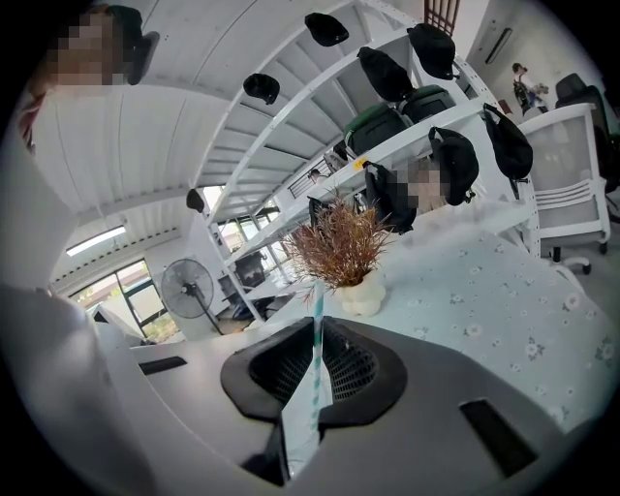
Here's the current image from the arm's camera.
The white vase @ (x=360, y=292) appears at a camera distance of 28 centimeters.
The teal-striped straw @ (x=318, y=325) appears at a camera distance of 10 centimeters.
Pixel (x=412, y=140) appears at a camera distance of 37 centimeters.
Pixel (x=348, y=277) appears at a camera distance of 28 centimeters.
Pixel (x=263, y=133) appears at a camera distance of 62 centimeters.
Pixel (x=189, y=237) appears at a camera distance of 362 centimeters.
